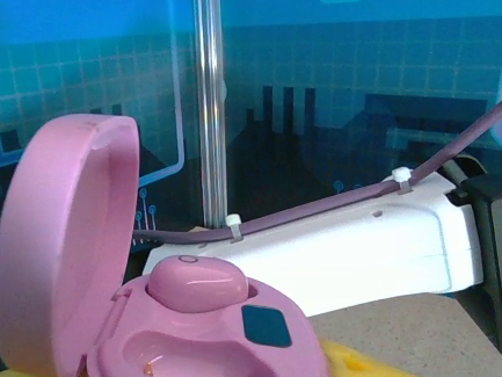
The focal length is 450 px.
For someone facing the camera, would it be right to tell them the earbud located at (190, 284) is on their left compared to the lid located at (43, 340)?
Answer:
yes
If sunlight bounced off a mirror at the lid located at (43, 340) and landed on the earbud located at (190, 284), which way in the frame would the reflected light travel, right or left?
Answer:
right
